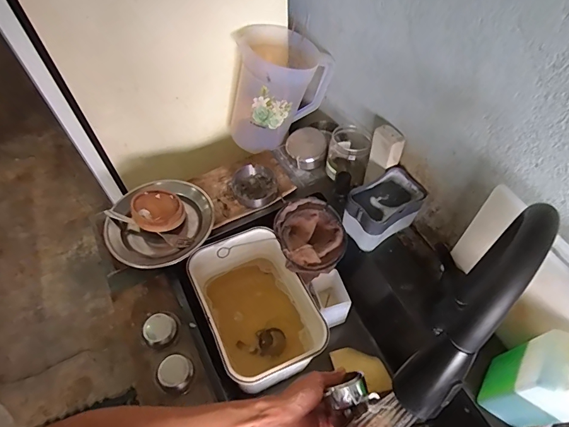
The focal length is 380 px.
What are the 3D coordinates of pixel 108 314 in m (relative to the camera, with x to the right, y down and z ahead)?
(-0.815, 0.467, 1.743)

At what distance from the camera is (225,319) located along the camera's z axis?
83.4cm

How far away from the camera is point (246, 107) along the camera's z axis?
920mm

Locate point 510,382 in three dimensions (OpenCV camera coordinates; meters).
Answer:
(0.322, 0.240, 0.535)

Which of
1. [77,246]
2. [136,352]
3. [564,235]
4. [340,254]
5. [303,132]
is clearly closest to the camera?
[564,235]

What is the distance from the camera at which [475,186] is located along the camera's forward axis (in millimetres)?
601

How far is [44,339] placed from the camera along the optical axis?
169.6 cm

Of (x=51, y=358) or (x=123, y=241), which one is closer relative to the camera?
(x=123, y=241)

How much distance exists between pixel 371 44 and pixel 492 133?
0.301 metres

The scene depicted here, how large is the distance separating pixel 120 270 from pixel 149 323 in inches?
5.75

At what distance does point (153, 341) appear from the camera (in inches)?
25.03

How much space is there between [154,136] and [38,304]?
131.8 centimetres

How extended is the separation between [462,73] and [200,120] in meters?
0.632

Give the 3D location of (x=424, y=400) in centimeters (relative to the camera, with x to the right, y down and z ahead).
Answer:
(13.8, 18.3, 36.8)

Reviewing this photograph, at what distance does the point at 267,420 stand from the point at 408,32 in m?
0.616

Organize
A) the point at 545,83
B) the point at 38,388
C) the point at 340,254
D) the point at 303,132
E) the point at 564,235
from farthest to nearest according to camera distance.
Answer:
the point at 38,388 → the point at 303,132 → the point at 340,254 → the point at 564,235 → the point at 545,83

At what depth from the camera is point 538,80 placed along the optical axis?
44.3 centimetres

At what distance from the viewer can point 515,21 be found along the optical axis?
0.441m

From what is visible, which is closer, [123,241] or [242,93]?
[123,241]

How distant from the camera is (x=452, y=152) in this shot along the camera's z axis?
609mm

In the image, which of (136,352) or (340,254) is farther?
(340,254)

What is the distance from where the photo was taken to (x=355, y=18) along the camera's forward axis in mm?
719

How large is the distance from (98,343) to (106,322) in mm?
102
